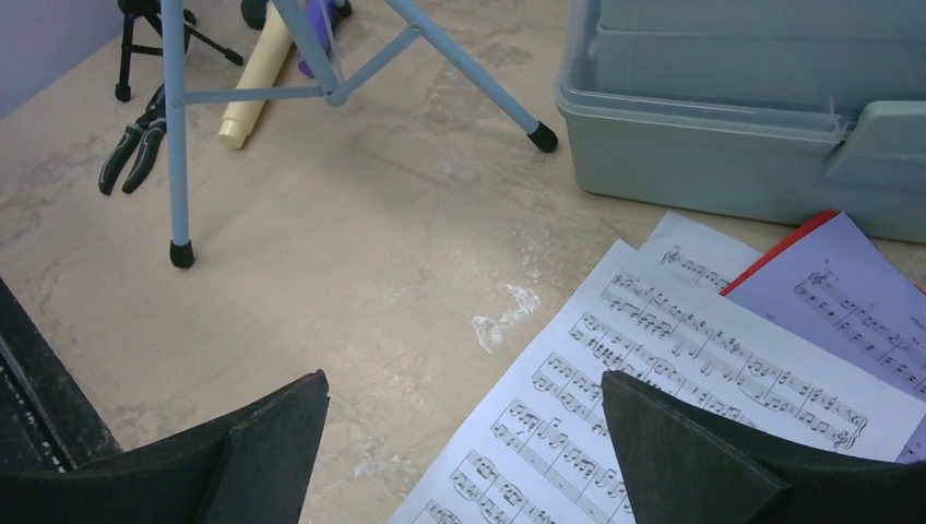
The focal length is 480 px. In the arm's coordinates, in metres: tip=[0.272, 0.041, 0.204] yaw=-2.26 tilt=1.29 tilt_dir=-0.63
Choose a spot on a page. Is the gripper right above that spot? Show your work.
Page: at (831, 292)
Spot straight below the gripper: (521, 473)
Gap right in the picture ~ 0.220 m
Gap up in the picture ~ 0.105 m
Picture right, in the arm's axes = (cos(yaw), sin(yaw)) = (cos(-2.26), sin(-2.26)) = (-0.636, -0.772)
Picture up, in the arm's axes = (-sin(yaw), cos(yaw)) = (0.772, -0.636)
Move = gap right * picture right + gap up * picture up = 0.220 * (-0.636, -0.772) + 0.105 * (0.772, -0.636) = (-0.059, -0.237) m
Target = tip + move = (0.272, 0.041) + (-0.059, -0.237) = (0.213, -0.196) m
Distance to move = sqrt((-0.059)**2 + (-0.237)**2) = 0.244 m
Lined up (within 0.02 m)? 0.244 >= 0.02, so no
